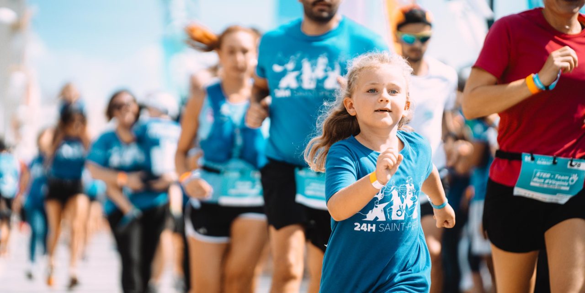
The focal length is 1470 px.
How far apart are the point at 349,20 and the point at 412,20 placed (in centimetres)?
168

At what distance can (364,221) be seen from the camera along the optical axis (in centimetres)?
593

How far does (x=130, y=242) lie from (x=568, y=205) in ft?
24.1

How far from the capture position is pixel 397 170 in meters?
5.97

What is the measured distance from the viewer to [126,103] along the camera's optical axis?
1518cm

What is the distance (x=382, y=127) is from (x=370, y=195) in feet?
1.92

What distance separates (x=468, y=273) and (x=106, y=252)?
2023 cm

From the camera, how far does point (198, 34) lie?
11.2 m

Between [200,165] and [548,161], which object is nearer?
[548,161]

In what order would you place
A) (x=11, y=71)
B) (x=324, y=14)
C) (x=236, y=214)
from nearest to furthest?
1. (x=324, y=14)
2. (x=236, y=214)
3. (x=11, y=71)

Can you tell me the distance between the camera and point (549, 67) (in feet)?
21.5

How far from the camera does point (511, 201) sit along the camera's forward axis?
7.29 m

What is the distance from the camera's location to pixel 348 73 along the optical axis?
6525 millimetres

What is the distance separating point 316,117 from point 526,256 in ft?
5.91

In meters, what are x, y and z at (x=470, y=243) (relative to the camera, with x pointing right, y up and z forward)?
(1.91, -1.04, 15.78)

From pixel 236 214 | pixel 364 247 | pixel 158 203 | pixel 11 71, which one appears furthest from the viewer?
pixel 11 71

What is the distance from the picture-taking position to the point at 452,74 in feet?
32.6

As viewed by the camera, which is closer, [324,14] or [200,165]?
[324,14]

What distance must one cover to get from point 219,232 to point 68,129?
35.0ft

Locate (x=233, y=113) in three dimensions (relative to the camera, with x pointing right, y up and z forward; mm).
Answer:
(-423, 238, 10598)

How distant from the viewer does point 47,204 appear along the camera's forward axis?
69.7ft

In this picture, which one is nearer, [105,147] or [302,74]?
[302,74]

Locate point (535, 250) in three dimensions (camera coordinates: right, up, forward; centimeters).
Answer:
(120, -51, 724)
